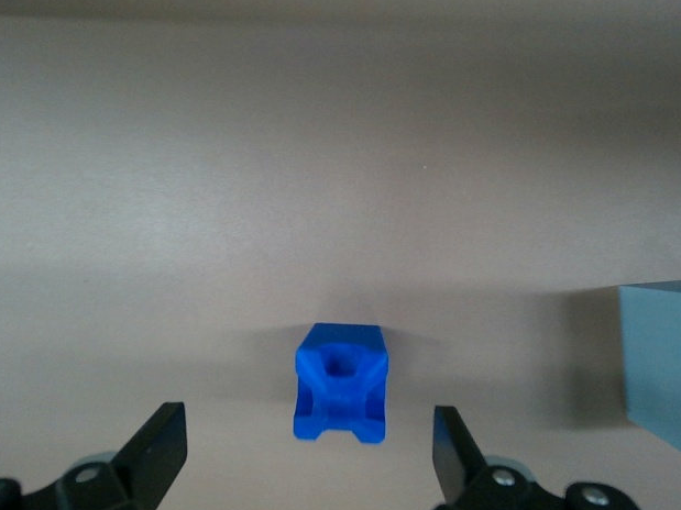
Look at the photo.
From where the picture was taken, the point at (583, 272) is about 28 cm away.
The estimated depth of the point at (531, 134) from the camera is 28 cm.
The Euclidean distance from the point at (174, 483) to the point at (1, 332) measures 16 cm.
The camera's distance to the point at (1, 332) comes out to 29 cm.
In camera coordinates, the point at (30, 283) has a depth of 29 cm.
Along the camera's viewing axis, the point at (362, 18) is 29 cm out.
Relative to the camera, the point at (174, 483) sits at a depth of 29 cm.
